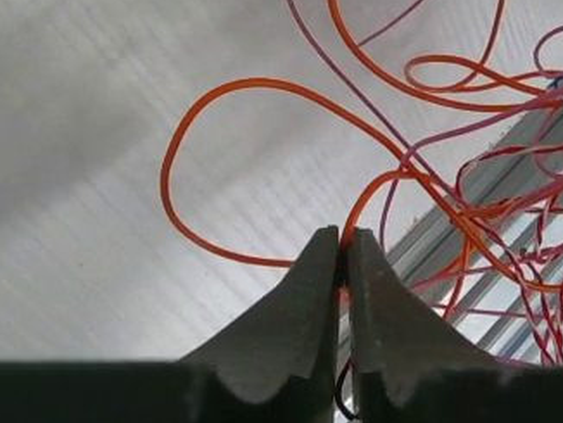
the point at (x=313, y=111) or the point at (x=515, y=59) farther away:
The point at (x=515, y=59)
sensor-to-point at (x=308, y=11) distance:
20 centimeters
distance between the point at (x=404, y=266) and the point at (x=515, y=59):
9 centimeters
